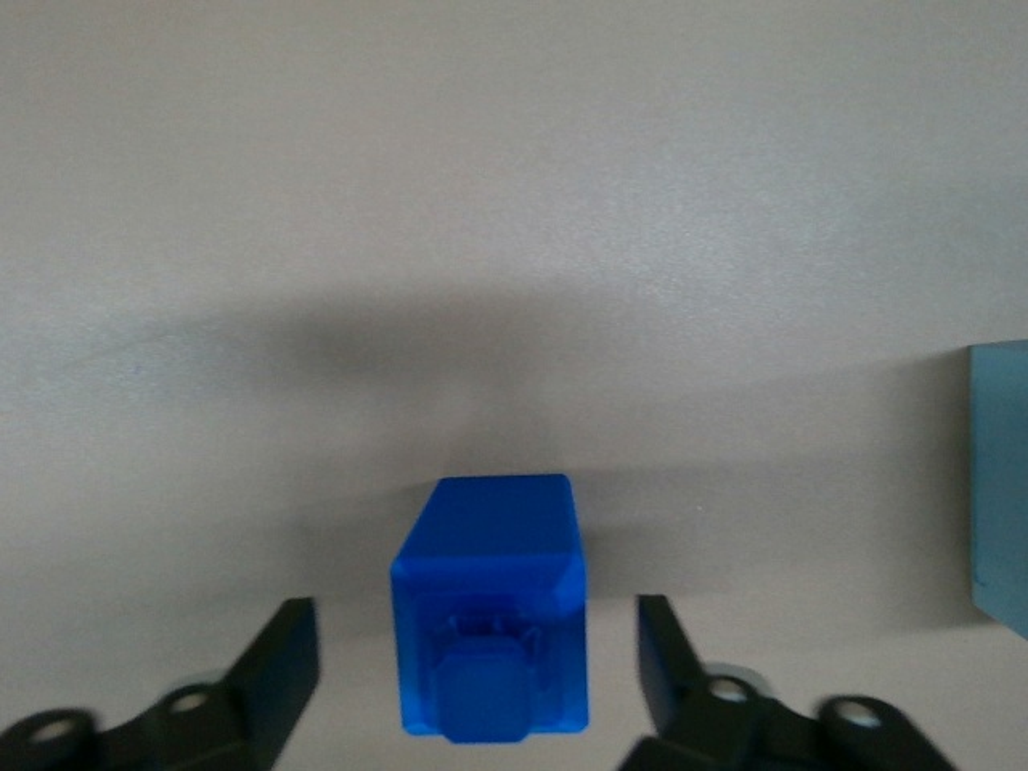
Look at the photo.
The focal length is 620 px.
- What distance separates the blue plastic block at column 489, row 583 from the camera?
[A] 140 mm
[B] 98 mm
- A
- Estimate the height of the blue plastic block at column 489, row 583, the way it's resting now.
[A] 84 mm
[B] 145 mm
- A
